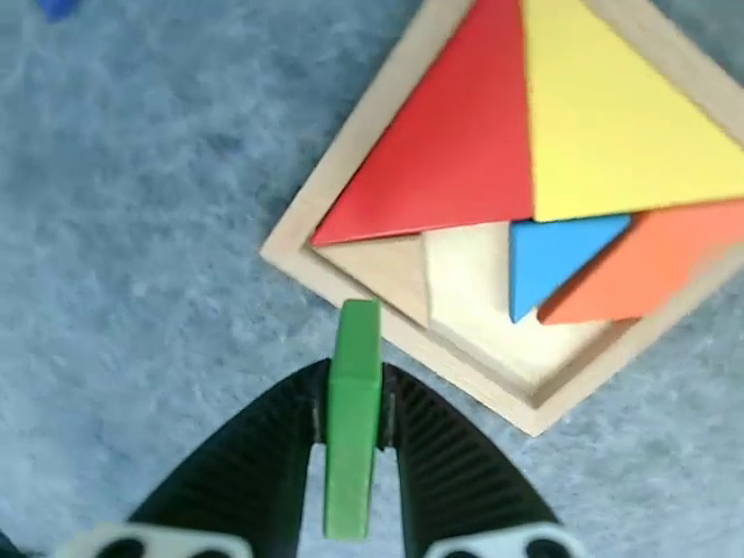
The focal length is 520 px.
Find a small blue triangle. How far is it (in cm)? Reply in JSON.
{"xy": [557, 257], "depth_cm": 16.1}
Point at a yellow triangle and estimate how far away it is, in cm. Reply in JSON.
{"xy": [616, 105], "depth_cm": 14.1}
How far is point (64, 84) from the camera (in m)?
0.154
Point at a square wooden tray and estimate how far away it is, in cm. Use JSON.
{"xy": [298, 249], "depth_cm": 16.6}
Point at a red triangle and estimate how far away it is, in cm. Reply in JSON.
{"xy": [448, 151], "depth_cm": 14.8}
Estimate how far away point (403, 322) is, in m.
0.176
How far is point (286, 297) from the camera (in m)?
0.182
